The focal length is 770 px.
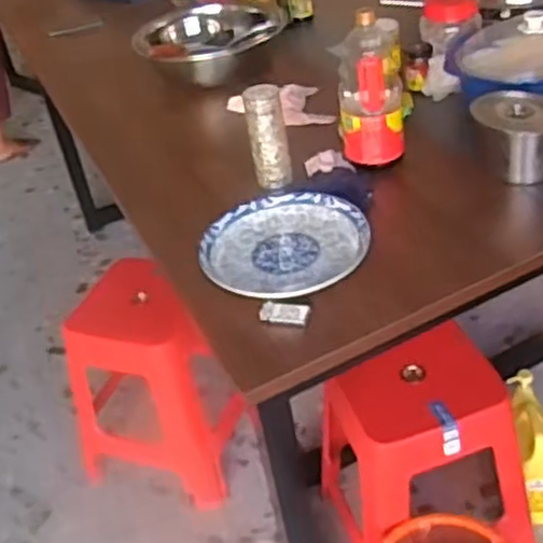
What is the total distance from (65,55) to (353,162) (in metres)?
1.477

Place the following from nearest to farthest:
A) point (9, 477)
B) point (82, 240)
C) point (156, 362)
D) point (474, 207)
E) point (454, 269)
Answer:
point (454, 269)
point (474, 207)
point (156, 362)
point (9, 477)
point (82, 240)

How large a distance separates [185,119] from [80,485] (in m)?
0.925

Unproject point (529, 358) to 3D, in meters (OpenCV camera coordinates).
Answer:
(0.695, 0.231, 2.078)

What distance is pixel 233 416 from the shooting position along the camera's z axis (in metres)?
1.749

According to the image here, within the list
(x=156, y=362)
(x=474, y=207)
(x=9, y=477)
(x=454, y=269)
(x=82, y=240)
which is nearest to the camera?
(x=454, y=269)

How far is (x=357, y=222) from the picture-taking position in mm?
1231

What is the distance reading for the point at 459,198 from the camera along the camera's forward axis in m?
1.355

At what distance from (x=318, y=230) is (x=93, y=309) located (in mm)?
640

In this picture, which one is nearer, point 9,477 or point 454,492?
point 454,492

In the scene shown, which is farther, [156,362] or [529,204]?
[156,362]

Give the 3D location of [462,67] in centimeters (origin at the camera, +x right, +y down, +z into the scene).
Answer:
(36.9, -39.3, 143.9)

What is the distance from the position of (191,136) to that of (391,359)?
75.7cm

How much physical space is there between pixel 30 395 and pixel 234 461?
2.315 ft

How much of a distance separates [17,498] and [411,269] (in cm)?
123.1

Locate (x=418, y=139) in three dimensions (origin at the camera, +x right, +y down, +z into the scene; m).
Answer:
(0.287, -0.258, 1.471)

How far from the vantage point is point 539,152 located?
1275mm

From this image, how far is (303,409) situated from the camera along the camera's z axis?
1.920 metres

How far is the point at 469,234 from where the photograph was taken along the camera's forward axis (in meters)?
1.291

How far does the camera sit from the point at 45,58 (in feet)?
8.369

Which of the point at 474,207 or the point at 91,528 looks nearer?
the point at 474,207

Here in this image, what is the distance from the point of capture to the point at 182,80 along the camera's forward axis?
1.775 meters

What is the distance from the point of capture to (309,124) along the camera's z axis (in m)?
1.548
